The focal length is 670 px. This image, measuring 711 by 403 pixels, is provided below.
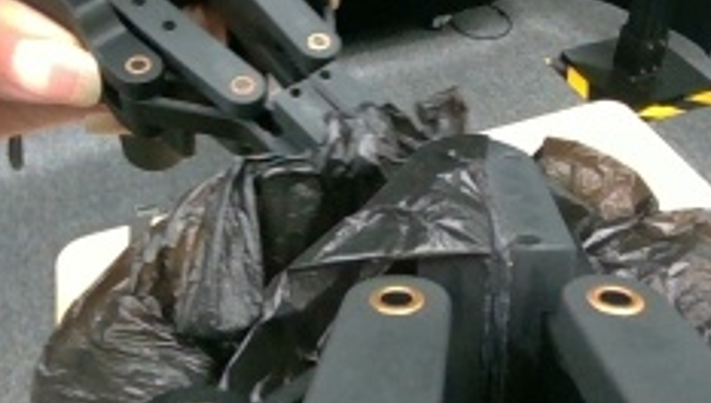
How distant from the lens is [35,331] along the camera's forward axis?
51.61 inches

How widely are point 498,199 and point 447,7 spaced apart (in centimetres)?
181.5

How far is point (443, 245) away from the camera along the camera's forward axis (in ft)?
0.27

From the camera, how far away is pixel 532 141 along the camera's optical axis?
0.69m

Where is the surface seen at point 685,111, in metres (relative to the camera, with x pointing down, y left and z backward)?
(-0.231, -0.849, -1.626)

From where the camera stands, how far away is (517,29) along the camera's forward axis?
6.421 feet

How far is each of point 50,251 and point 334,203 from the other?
1472 millimetres

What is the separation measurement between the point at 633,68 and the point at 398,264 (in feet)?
6.02

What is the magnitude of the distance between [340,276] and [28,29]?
0.11 meters

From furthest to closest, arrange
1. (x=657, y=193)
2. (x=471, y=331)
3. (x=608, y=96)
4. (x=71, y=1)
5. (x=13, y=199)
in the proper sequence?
(x=608, y=96), (x=13, y=199), (x=657, y=193), (x=71, y=1), (x=471, y=331)

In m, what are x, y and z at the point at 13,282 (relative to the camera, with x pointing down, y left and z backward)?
(0.158, 0.680, -1.399)

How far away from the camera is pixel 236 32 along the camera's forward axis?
0.18m

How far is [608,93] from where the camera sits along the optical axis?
1693mm

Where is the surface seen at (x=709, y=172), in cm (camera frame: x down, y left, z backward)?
(-6.6, -82.0, -146.7)

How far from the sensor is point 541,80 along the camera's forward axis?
177.5 cm

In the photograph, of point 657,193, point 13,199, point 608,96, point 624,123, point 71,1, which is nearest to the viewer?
point 71,1

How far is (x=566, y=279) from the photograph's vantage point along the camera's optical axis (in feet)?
0.26

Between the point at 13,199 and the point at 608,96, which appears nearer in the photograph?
the point at 13,199

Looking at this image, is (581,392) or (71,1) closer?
(581,392)

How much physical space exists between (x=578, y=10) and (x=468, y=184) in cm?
212.4

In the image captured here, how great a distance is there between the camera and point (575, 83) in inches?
69.06

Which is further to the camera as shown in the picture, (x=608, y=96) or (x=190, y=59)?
(x=608, y=96)

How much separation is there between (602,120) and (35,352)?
1.09 meters
